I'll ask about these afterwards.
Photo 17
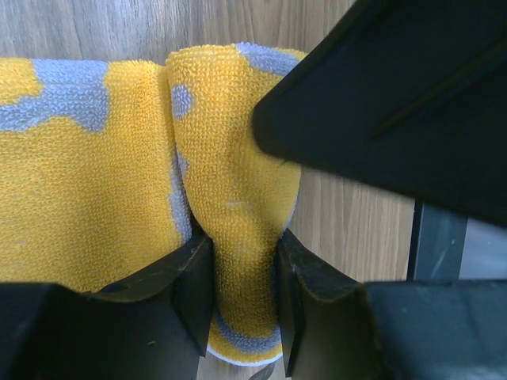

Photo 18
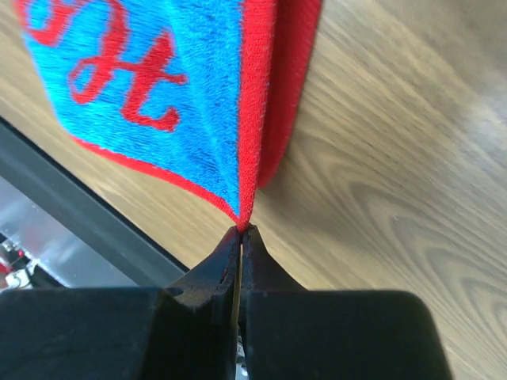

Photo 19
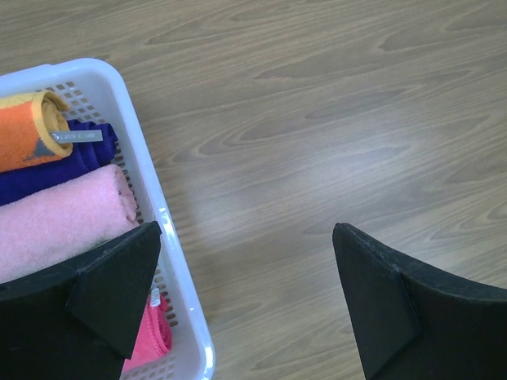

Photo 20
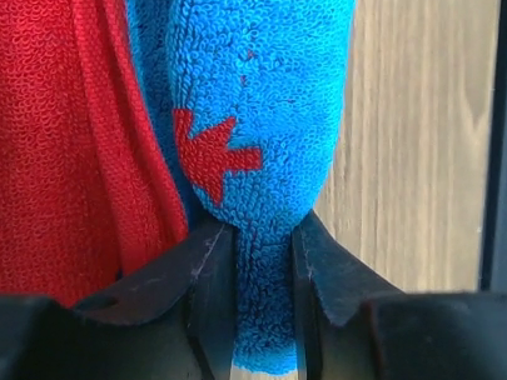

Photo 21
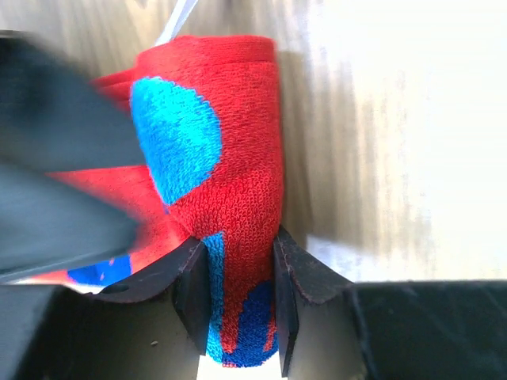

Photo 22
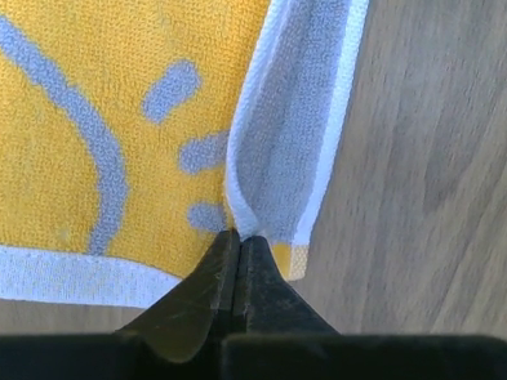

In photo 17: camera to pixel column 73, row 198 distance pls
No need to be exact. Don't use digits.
Ten centimetres

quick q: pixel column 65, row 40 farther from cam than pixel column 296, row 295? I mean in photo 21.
Yes

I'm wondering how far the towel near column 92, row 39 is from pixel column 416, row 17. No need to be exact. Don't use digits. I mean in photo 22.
Nine centimetres

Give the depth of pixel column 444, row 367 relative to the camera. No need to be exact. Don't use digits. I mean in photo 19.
Seven centimetres

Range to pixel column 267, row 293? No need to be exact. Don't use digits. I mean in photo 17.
Thirteen centimetres

